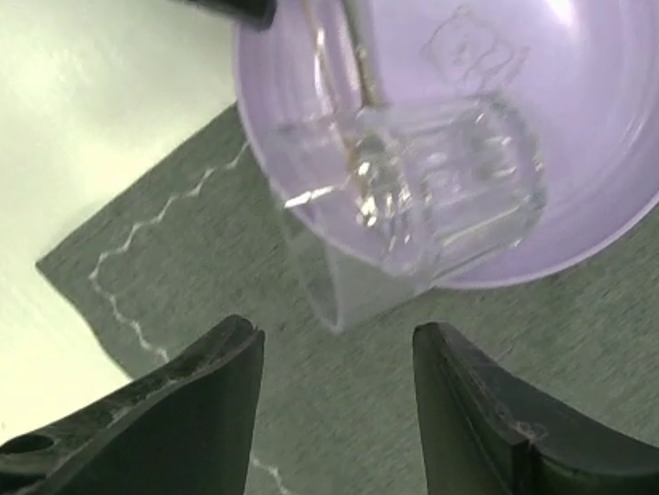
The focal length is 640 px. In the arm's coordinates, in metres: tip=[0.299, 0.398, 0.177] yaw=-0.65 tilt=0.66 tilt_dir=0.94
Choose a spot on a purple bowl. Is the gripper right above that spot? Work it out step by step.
Purple bowl: pixel (559, 47)
Where the gripper would land: (347, 231)
Offset right in the picture ≈ 0.093 m
Offset up in the picture ≈ 0.084 m
Picture right, in the arm's axes = (cos(yaw), sin(yaw)) = (cos(-0.65), sin(-0.65)) = (0.796, -0.605)
Picture up, in the arm's axes = (-sin(yaw), cos(yaw)) = (0.605, 0.796)
Move = offset right * picture right + offset up * picture up = 0.093 * (0.796, -0.605) + 0.084 * (0.605, 0.796) = (0.125, 0.011) m
Target = tip + move = (0.299, 0.398) + (0.125, 0.011) = (0.424, 0.409) m
Length of the move = sqrt(0.125^2 + 0.011^2) = 0.125 m
Lined up (within 0.02 m)? 0.125 >= 0.02, so no
